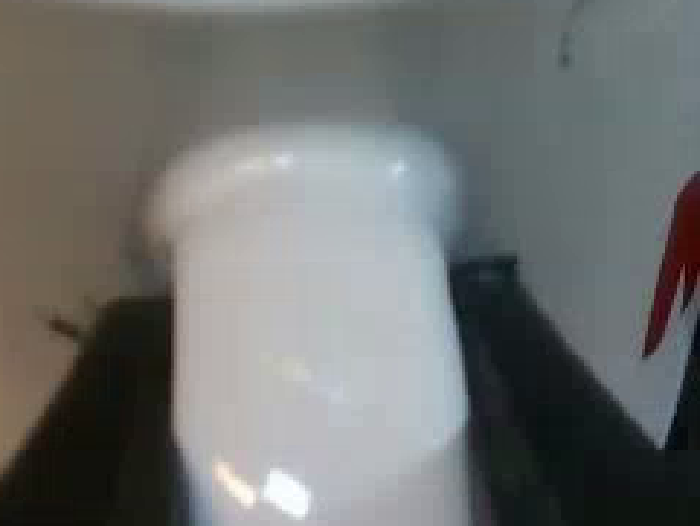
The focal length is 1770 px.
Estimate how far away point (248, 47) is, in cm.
10.5
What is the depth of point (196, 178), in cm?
11.0
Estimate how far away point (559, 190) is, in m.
0.126
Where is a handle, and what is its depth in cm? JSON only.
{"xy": [320, 379], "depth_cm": 9.4}
